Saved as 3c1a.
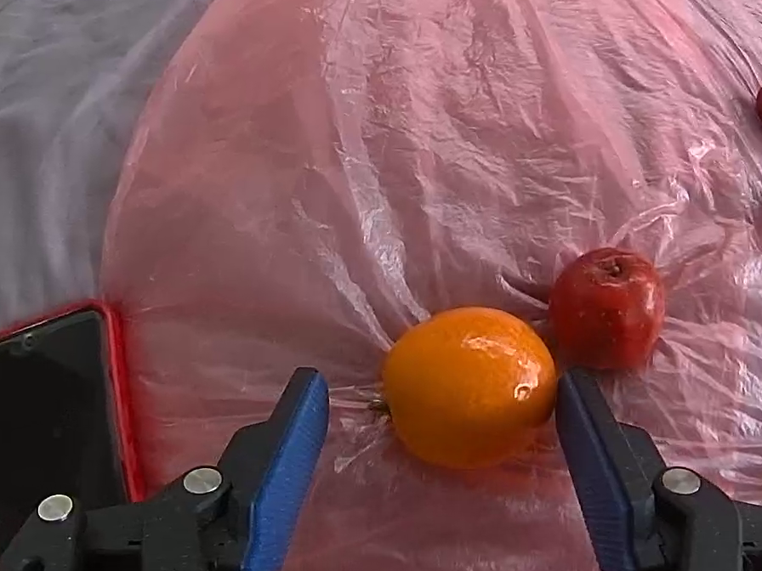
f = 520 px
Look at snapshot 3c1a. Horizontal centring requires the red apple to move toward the left.
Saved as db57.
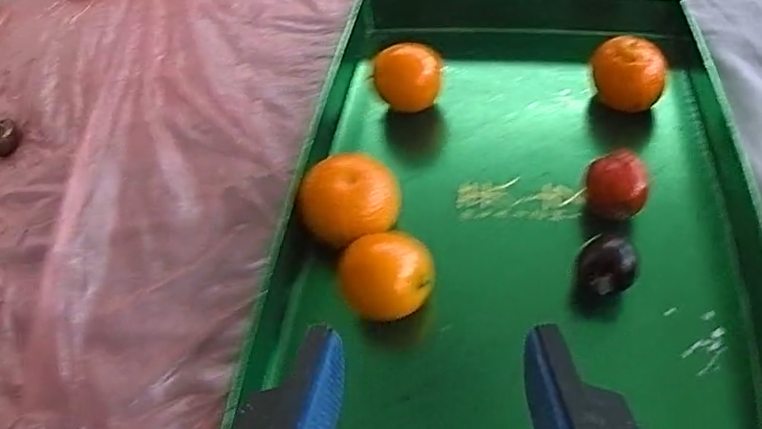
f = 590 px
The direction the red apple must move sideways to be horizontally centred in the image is left.
